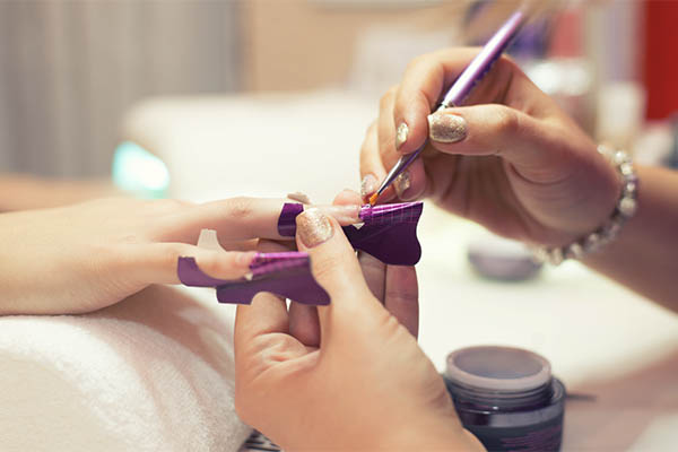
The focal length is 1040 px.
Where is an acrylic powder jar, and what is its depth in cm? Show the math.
Position in the image: (506, 398)
Opposite edges: (448, 355), (562, 437)
Apparent size = √((562 − 448)² + (437 − 355)²) = 140 px
True size ≈ 5.5 cm
Distance from the camera = focal length × true size / apparent size = 1040 × 5.5 / 140 = 40.9 cm
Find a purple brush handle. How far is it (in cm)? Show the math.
Position in the image: (467, 81)
Opposite edges: (379, 192), (521, 14)
Apparent size = √((521 − 379)² + (192 − 14)²) = 228 px
True size ≈ 10.6 cm
Distance from the camera = focal length × true size / apparent size = 1040 × 10.6 / 228 = 48.4 cm
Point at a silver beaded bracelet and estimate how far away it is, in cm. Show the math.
Position in the image: (609, 225)
Opposite edges: (557, 264), (634, 171)
Apparent size = √((634 − 557)² + (264 − 171)²) = 121 px
True size ≈ 6.4 cm
Distance from the camera = focal length × true size / apparent size = 1040 × 6.4 / 121 = 55.0 cm
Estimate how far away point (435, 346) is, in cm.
49.3
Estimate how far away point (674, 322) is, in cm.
54.5
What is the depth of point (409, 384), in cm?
35.0
